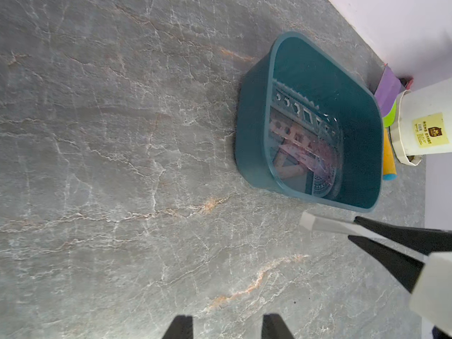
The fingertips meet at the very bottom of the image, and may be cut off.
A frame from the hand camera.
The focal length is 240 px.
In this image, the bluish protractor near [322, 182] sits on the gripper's right.
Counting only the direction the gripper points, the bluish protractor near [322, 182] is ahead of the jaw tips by 28 centimetres.
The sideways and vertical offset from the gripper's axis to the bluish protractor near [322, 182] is 16 centimetres to the right and 7 centimetres down.
